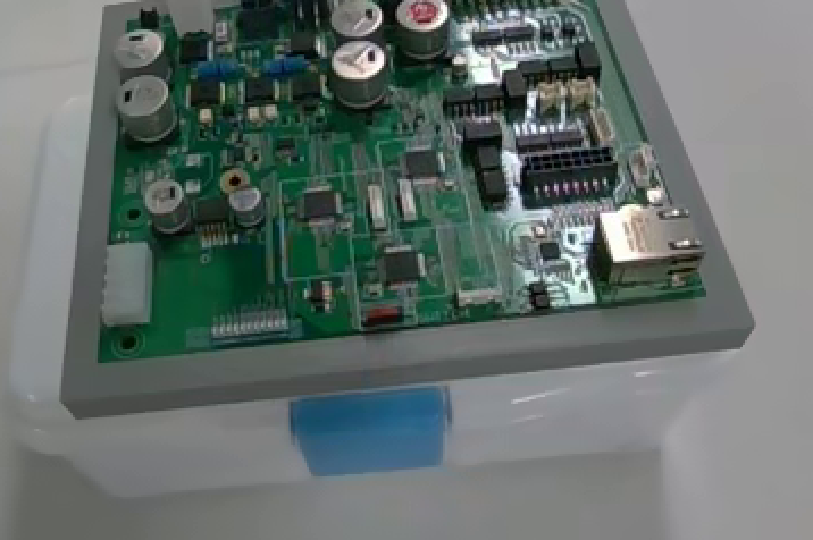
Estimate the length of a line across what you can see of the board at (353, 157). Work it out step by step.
Actual size ≈ 17.0 cm
Endpoints: (112, 184), (641, 127)
Apparent size = √((641 − 112)² + (184 − 127)²) = 532 px
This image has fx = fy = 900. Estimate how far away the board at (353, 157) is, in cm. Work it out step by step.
Distance from the camera = focal length × actual size ÷ apparent size = 900 × 17.0 ÷ 532 = 28.8 cm
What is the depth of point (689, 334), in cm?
24.1
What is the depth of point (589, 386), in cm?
28.9
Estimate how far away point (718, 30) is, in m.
0.495
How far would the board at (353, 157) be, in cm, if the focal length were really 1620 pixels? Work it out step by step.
Distance from the camera = focal length × actual size ÷ apparent size = 1620 × 17.0 ÷ 532 = 51.8 cm
